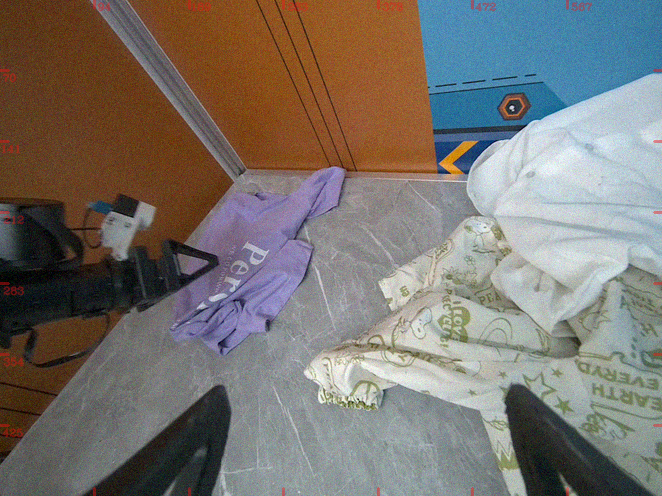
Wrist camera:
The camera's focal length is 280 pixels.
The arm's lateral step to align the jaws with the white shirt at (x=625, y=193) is 31 cm right.
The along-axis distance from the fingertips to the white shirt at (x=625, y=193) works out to 25 cm.
